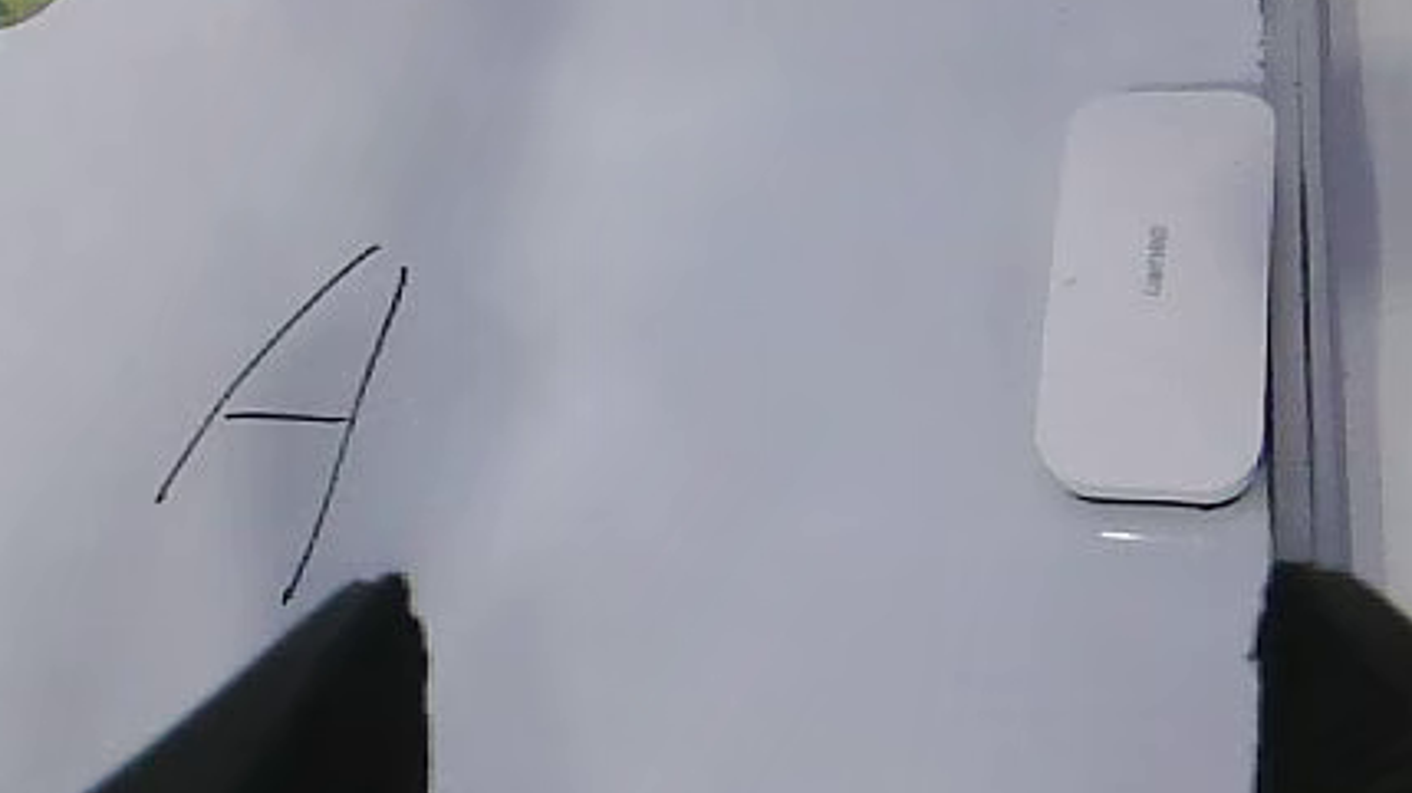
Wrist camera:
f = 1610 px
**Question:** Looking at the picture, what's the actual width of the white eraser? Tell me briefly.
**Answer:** Maybe 5.9 centimeters.

